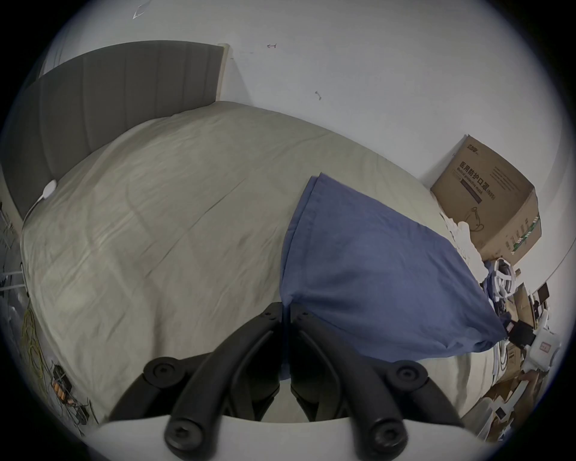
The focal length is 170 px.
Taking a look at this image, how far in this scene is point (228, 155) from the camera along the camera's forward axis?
1.175 feet

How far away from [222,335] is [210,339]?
0.014m

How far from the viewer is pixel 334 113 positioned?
2.549ft

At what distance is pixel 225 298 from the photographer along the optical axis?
0.170m

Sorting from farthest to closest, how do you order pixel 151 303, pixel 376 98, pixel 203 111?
pixel 376 98, pixel 203 111, pixel 151 303

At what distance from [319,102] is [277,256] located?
0.926 m

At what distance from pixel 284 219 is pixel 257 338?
0.216 m

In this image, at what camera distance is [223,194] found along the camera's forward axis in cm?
27.2

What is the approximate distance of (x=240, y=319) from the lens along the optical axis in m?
0.160

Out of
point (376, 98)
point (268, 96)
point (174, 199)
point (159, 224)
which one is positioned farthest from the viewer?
point (268, 96)

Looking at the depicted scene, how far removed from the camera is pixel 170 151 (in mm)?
318

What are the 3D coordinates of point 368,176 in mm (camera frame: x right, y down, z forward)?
(271, -184, 517)

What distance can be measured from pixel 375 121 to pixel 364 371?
106.6 cm

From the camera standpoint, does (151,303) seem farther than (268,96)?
No

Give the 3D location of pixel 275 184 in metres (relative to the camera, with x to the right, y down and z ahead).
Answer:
(-0.024, -0.093, 0.329)

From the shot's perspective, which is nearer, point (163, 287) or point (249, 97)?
point (163, 287)

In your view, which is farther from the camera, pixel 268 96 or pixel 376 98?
pixel 268 96

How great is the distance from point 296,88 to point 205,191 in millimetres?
866

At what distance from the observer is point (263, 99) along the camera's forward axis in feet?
2.593

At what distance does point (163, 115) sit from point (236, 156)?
522mm

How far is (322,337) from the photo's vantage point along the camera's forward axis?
68 mm

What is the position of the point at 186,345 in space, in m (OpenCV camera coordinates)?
(-0.100, 0.112, 0.124)

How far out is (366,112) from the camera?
722 millimetres
